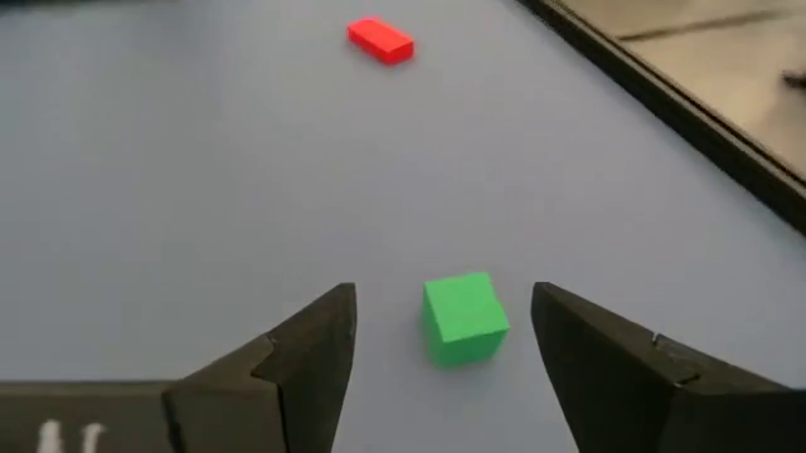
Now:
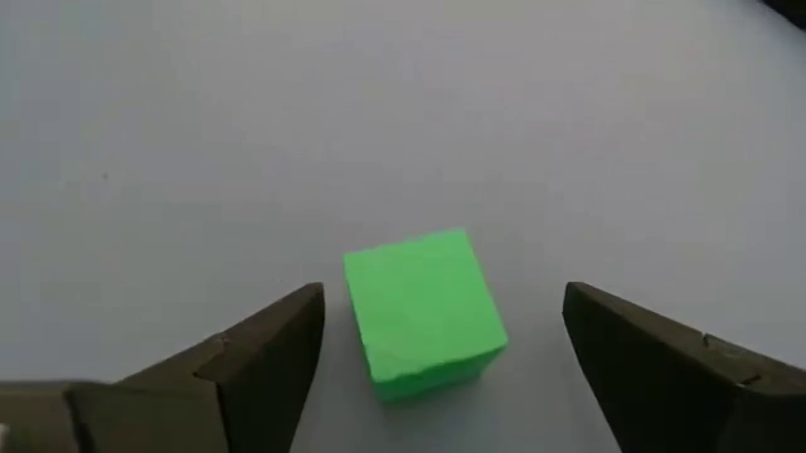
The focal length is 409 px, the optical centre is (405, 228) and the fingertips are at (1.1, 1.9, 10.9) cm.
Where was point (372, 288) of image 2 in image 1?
[441, 296]
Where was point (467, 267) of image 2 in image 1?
[489, 288]
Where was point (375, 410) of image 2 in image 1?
[433, 369]
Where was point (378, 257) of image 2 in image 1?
[444, 281]
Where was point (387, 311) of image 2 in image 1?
[449, 307]
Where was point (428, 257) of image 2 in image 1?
[469, 282]
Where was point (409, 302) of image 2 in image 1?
[460, 304]
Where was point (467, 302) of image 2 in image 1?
[489, 306]
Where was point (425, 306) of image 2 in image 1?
[467, 306]
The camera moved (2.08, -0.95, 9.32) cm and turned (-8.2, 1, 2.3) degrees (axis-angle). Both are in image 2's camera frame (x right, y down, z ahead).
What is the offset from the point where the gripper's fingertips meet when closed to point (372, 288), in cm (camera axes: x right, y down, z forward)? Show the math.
In image 1: (441, 296)
Lens distortion: small
Corrected for the turn = (441, 296) rotated by (8.2, -1, -2.3) degrees = (435, 235)
Parallax in x = 435 - 372 = 63 px
Pixels from centre = 435 - 405 = 30 px
Depth = (focal length × move right - pixels from centre × move ahead) / parallax = (409 × 2.08 - 30 × 9.32) / 63 = (850.72 - 279.6) / 63 = 571.12 / 63 = 9.1 cm
Right of the camera = (x - centre x) × depth / focal length = (372 - 405) × 9.1 / 409 = -0.7 cm
Down from the camera = (y - centre y) × depth / focal length = (288 - 228) × 9.1 / 409 = 1.3 cm
From the fingertips = (right, down, depth) - fingertips = (-0.7, 1.3, 9.1) - (1.1, 1.9, 10.9) = (-1.8, -0.6, -1.8) cm
If I closed now, would that point be between the fingertips? maybe
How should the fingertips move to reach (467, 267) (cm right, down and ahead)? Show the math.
In image 1: (489, 288)
Lens distortion: small
Corrected for the turn = (489, 288) rotated by (8.2, -1, -2.3) degrees = (482, 226)
Parallax in y = 226 - 267 = -41 px
Pixels from centre = 226 - 228 = -2 px
Depth = (focal length × move down - pixels from centre × move ahead) / parallax = (409 × (-0.95) - (-2) × 9.32) / (-41) = (-388.55 - (-18.64)) / (-41) = -369.91 / (-41) = 9.0 cm
Right of the camera = (x - centre x) × depth / focal length = (467 - 405) × 9.0 / 409 = 1.4 cm
Down from the camera = (y - centre y) × depth / focal length = (267 - 228) × 9.0 / 409 = 0.9 cm
From the fingertips = (right, down, depth) - fingertips = (1.4, 0.9, 9.0) - (1.1, 1.9, 10.9) = (0.3, -1.0, -1.9) cm
If I closed now, would that point be between the fingertips? maybe
